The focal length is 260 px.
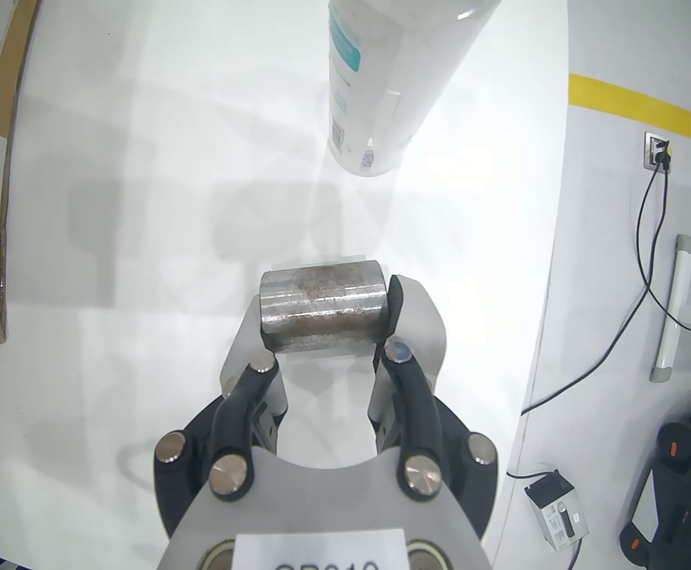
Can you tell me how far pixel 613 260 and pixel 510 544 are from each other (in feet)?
3.271

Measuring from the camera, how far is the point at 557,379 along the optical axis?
771 mm

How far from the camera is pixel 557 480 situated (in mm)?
841

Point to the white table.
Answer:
[135, 161]

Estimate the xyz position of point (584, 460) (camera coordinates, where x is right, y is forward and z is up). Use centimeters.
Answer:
(82.2, 80.0, -56.7)

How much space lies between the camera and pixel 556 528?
79.3cm

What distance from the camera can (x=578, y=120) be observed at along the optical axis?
2.246 feet

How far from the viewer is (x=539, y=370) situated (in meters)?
0.767

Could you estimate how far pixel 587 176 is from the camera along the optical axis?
70.1 cm

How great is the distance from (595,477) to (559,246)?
2.619 feet

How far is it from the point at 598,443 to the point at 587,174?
85.9 centimetres

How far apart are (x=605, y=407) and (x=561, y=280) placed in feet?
1.513

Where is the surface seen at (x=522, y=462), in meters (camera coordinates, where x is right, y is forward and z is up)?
(0.598, 0.811, -0.561)

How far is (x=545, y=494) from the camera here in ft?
2.727

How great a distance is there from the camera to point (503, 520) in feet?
2.714
